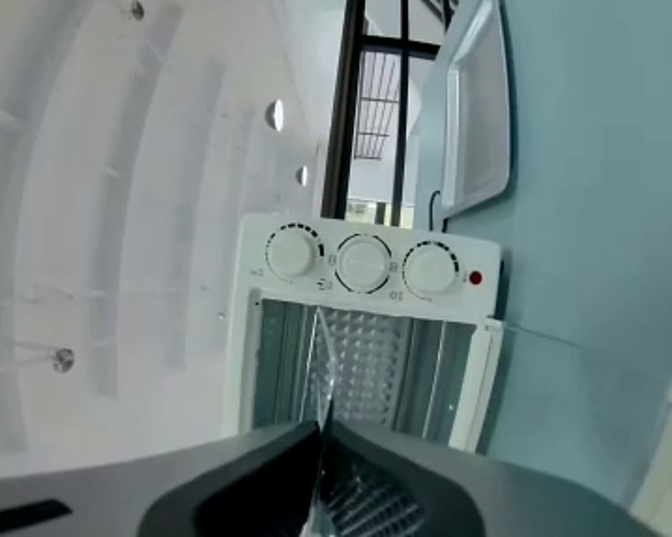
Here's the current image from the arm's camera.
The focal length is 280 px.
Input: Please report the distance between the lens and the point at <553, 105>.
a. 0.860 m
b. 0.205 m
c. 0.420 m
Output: b. 0.205 m
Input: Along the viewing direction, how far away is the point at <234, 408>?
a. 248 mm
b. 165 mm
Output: a. 248 mm
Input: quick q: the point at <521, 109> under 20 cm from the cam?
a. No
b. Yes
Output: a. No
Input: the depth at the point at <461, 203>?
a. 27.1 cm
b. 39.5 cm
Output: b. 39.5 cm
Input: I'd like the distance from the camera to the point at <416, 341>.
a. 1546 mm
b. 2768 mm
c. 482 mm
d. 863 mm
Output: c. 482 mm
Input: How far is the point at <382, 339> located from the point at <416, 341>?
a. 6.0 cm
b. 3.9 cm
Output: a. 6.0 cm
